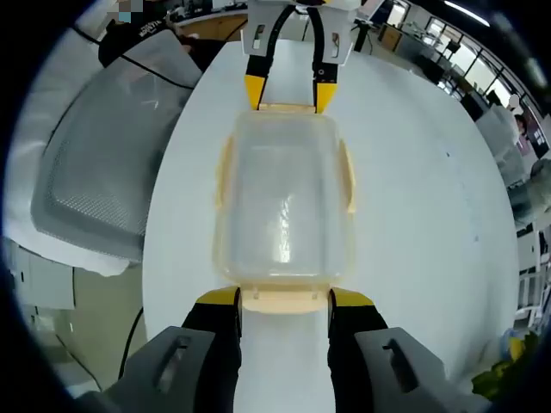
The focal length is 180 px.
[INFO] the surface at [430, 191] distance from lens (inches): 9.8
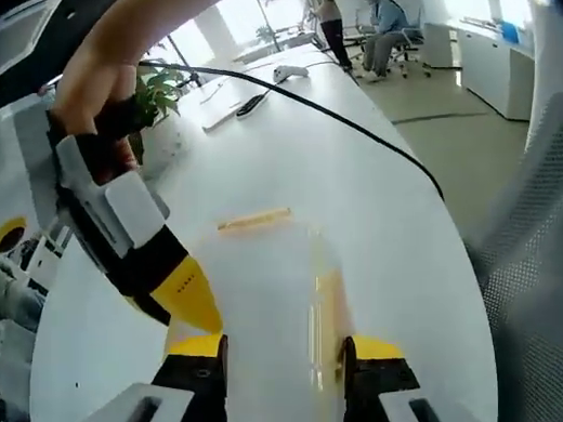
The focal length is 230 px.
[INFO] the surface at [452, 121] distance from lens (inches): 57.4
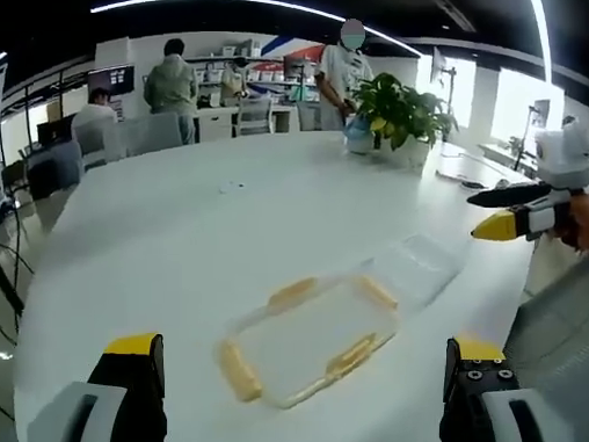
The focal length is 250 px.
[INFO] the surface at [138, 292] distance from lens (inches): 10.6
